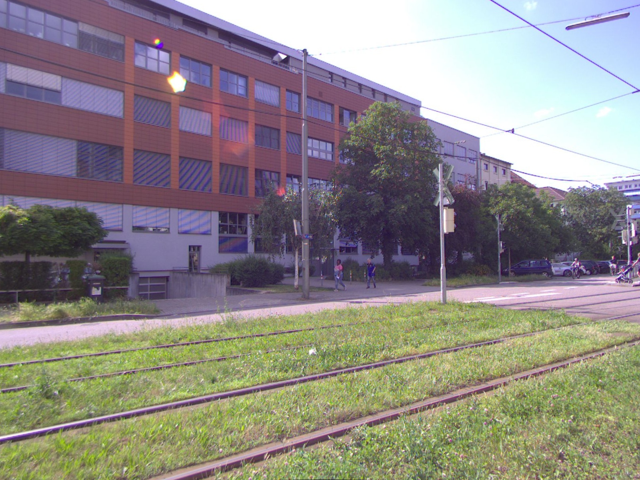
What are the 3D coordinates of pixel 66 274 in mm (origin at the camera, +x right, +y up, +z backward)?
(-9501, -1227, -14889)

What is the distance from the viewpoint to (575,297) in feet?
44.6

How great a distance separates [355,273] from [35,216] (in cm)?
2091

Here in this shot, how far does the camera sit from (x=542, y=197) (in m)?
46.8

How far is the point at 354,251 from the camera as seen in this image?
151 ft

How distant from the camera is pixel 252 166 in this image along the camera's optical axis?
3759cm

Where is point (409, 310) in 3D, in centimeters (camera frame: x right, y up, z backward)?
(244, -185, -1075)

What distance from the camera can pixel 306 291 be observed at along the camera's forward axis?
1821cm

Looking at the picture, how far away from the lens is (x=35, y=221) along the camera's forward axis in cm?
1415

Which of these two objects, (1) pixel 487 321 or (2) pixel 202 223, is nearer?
(1) pixel 487 321

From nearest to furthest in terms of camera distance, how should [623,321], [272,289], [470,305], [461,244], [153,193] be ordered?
1. [623,321]
2. [470,305]
3. [272,289]
4. [153,193]
5. [461,244]

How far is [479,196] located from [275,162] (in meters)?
19.5

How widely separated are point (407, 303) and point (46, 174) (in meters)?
27.3

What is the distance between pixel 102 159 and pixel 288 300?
73.2 ft

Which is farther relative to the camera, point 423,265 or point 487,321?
point 423,265

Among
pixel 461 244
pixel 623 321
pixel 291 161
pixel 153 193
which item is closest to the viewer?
pixel 623 321

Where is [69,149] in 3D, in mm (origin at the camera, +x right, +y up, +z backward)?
(-17929, 6212, -28431)

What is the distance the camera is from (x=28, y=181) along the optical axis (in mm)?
26724

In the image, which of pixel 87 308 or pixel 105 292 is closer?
pixel 87 308

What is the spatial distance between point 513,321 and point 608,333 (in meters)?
1.85

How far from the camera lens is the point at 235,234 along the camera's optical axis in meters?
36.5

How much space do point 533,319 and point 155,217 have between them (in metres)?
29.7

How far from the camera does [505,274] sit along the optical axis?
33.1 meters
